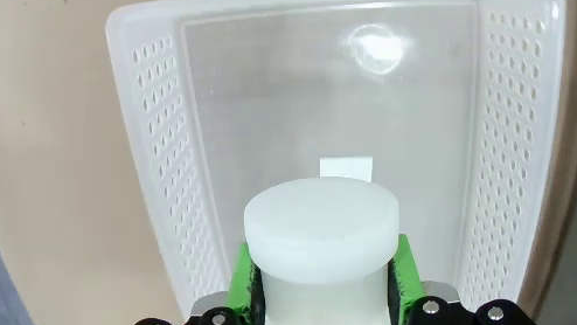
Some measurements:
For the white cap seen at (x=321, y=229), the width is 4.7 cm.
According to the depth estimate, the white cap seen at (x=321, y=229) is 12.4 cm from the camera.
